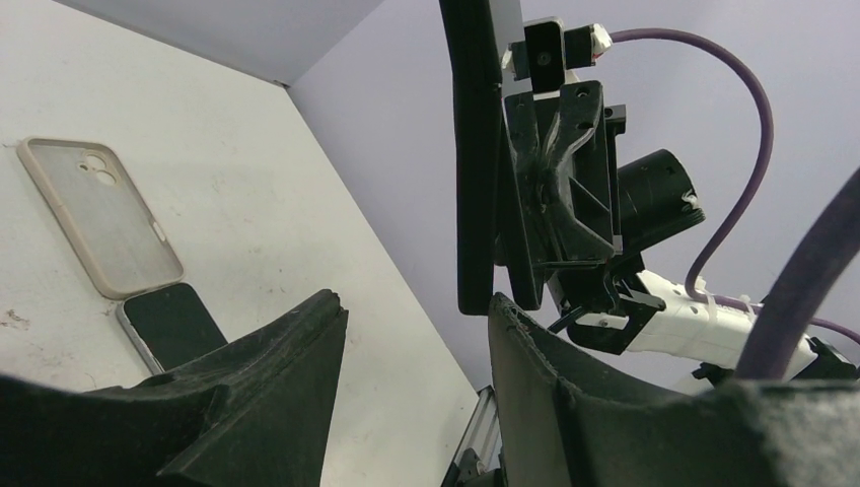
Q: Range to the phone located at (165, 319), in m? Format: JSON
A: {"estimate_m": 0.359}
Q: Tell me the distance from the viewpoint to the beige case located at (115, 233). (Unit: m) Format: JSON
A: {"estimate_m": 0.370}
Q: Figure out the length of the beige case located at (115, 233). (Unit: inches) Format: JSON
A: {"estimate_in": 6.0}
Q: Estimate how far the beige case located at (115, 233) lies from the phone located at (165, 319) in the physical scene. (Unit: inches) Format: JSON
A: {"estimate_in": 3.4}
